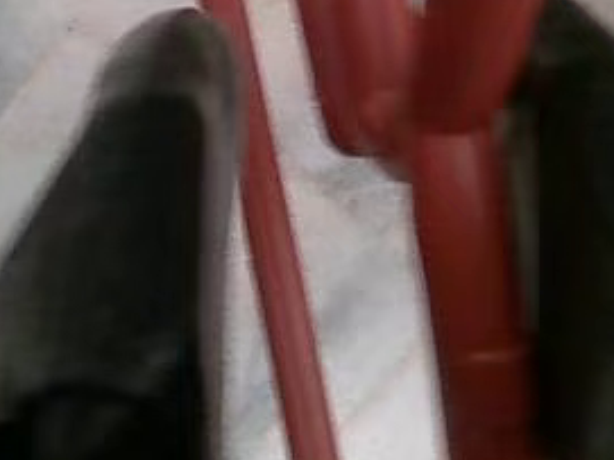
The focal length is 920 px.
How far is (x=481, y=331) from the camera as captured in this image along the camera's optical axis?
72 millimetres

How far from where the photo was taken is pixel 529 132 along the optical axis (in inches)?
2.88

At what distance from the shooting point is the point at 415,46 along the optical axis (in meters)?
0.069

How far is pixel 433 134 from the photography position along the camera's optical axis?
2.81 inches

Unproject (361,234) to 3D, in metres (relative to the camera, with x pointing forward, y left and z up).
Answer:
(0.854, -0.049, -0.001)

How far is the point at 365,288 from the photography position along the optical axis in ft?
2.786

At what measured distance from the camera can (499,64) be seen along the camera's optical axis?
0.221 feet

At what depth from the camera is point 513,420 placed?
0.073 m

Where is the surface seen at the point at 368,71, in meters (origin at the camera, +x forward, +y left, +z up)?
(0.073, -0.005, 0.013)

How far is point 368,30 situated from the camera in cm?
7.3

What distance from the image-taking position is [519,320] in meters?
0.072

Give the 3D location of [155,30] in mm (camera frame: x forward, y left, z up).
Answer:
(87, 15, 20)
